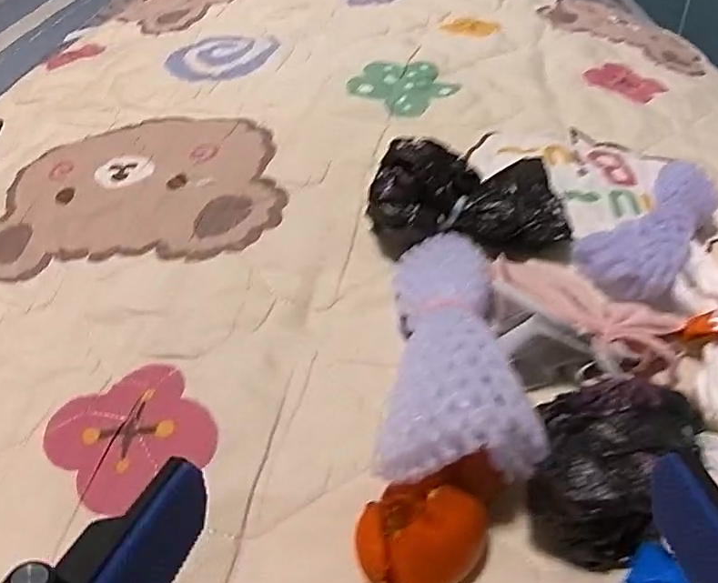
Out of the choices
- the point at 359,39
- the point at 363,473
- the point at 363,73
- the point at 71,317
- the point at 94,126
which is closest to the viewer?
the point at 363,473

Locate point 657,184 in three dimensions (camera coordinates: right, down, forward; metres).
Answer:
(0.189, -0.070, 0.317)

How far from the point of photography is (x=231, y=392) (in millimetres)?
249

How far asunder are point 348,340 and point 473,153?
19.1cm

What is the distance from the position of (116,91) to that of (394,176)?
33.2 cm

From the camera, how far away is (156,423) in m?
0.232

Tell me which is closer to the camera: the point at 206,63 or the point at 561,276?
the point at 561,276

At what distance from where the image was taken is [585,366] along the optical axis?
24.0 cm

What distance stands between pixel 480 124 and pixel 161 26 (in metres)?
0.420

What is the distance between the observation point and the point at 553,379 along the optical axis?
0.802ft

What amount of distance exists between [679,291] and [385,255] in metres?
0.167

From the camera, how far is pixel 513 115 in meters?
0.432

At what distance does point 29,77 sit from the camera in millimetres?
519

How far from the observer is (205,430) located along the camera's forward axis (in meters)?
0.231

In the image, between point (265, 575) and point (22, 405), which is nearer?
point (265, 575)

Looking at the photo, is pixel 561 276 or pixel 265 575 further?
pixel 561 276

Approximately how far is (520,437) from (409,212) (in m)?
0.154

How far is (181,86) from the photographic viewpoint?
47.6cm

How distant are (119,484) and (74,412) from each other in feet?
0.164

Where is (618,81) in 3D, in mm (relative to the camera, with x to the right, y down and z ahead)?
(249, -209, 478)

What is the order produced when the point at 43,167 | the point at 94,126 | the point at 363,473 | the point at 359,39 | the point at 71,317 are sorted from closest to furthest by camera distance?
1. the point at 363,473
2. the point at 71,317
3. the point at 43,167
4. the point at 94,126
5. the point at 359,39

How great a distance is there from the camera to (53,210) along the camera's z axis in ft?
1.152

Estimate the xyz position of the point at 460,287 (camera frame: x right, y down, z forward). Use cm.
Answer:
(4.3, -0.2, 23.9)
